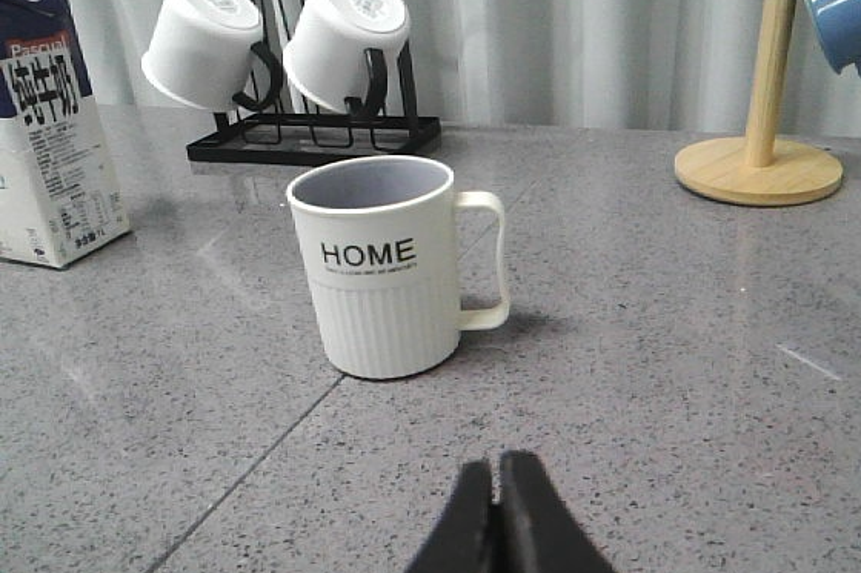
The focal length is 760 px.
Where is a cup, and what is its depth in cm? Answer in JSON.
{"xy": [374, 217], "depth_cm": 34.6}
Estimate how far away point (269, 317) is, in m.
0.47
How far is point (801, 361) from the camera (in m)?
0.39
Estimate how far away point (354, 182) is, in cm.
40.4
